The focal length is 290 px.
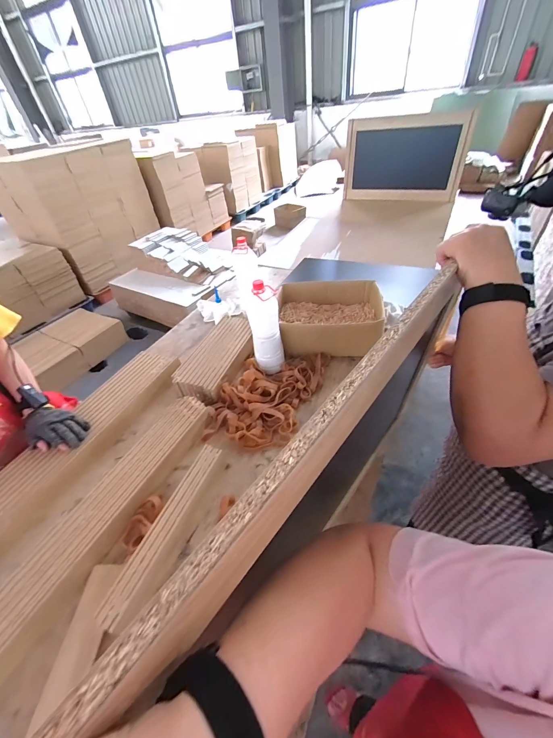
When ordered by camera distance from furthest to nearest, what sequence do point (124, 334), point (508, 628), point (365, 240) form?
1. point (124, 334)
2. point (365, 240)
3. point (508, 628)

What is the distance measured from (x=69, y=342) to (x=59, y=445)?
1.537m

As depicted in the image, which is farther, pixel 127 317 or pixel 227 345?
pixel 127 317

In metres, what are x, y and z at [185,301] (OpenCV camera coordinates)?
(-0.674, -0.504, 2.173)

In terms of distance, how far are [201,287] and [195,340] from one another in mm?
1229

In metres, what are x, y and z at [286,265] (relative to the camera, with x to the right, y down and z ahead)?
(0.051, -0.533, 1.511)

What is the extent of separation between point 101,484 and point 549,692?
74.3 centimetres

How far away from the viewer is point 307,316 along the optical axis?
1.042 metres

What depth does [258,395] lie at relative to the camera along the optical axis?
822 millimetres

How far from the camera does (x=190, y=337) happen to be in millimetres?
1118

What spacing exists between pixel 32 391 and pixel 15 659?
0.533m

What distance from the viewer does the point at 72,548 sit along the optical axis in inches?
22.42

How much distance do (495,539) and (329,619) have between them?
60.3cm

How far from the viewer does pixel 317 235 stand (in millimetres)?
1615

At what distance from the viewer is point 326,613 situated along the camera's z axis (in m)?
0.223

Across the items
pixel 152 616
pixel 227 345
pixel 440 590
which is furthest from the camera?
pixel 227 345

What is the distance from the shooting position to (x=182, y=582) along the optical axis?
157 millimetres

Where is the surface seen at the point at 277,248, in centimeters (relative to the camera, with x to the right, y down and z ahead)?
(0.3, -66.1, 161.0)

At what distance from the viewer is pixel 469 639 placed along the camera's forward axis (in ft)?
0.676

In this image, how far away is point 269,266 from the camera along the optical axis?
1504mm

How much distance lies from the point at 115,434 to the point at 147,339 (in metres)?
1.616

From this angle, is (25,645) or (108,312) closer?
(25,645)

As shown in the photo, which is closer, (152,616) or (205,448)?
(152,616)
